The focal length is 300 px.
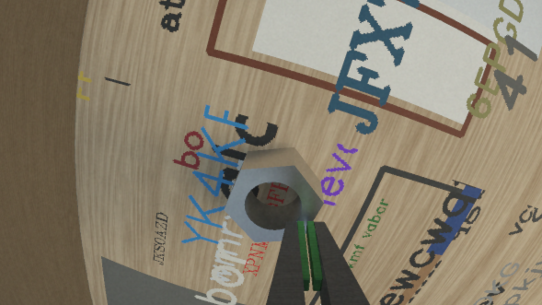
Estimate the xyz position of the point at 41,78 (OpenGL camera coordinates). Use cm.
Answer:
(-93.5, 29.5, -96.9)

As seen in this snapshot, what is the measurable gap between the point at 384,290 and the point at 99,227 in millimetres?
158

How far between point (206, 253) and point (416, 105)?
11.7 centimetres

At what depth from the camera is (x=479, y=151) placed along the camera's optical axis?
112 mm

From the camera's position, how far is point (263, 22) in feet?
0.33

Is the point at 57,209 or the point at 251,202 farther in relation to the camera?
the point at 57,209

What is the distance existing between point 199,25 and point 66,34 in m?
1.15

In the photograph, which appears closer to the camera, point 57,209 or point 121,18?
point 121,18

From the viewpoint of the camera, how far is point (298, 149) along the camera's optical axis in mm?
118

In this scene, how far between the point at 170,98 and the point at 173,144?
0.064 feet

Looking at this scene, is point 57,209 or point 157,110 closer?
point 157,110

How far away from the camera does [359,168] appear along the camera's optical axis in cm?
12.0

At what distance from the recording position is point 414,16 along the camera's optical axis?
0.312 ft

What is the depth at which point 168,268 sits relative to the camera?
0.491ft

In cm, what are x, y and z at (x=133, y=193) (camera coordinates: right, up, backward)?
(-6.5, -2.0, -13.3)

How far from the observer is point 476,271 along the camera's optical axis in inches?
5.49

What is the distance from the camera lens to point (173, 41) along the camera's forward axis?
105 millimetres
